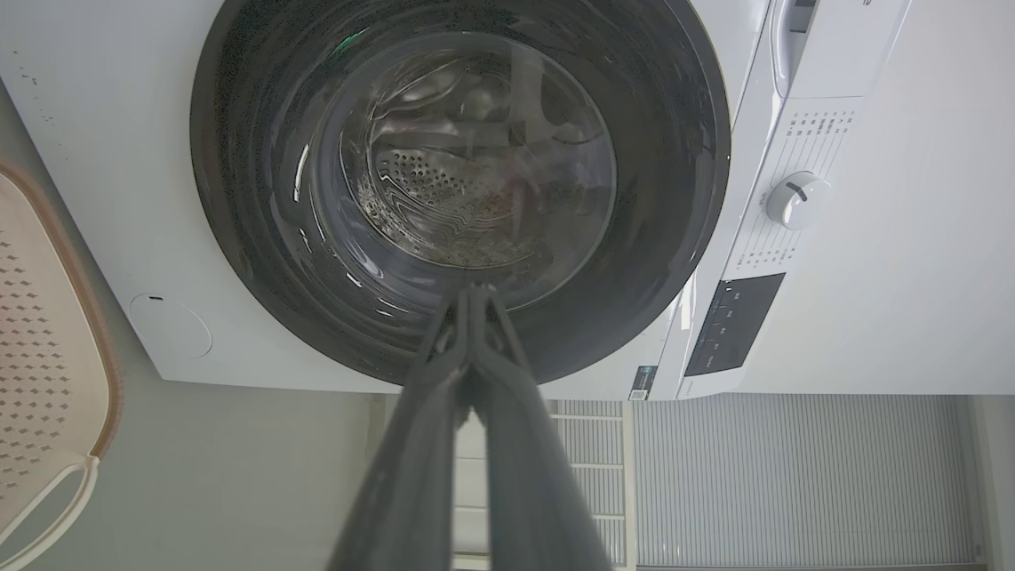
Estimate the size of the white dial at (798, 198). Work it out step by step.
Real size ≈ 5.4 cm
Endpoints: (784, 225), (813, 174)
Size in pixels = √((813 - 784)² + (225 - 174)²) = 59 px
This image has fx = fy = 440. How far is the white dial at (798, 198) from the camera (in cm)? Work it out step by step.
Depth = focal length × real size / size in pixels = 440 × 5.4 / 59 = 40.3 cm
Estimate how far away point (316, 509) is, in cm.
125.0
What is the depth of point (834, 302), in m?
0.55
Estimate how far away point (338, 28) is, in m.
0.35
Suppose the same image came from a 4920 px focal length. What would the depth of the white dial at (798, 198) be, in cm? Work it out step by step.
Depth = focal length × real size / size in pixels = 4920 × 5.4 / 59 = 450.3 cm
